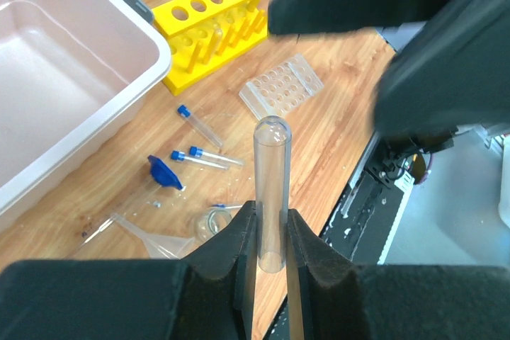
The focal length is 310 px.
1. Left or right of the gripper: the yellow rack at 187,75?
left
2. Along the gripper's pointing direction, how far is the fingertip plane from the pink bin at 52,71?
261 mm
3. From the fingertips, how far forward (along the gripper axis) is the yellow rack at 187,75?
319 mm
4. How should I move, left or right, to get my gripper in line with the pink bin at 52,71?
left
